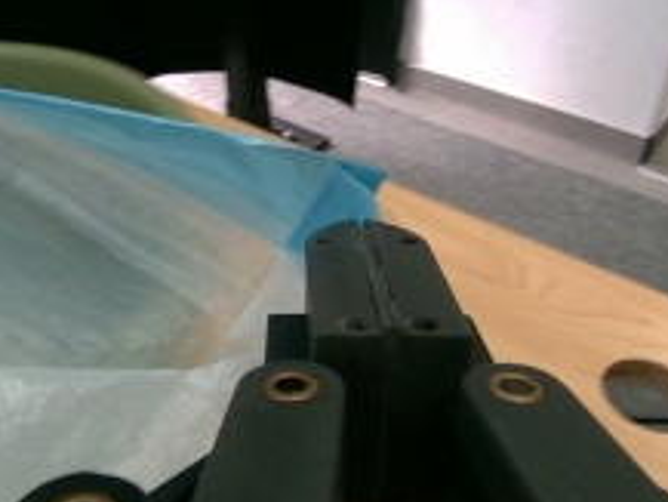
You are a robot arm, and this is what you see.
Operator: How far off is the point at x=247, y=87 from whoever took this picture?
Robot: 1.78 meters.
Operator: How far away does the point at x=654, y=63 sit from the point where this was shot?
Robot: 1.59 meters.
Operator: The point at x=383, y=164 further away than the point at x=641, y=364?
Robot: Yes.
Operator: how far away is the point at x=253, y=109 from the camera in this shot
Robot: 1.83 meters.
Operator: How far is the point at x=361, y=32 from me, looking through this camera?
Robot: 1.60 meters.
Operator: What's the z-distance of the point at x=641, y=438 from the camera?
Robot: 0.34 meters.
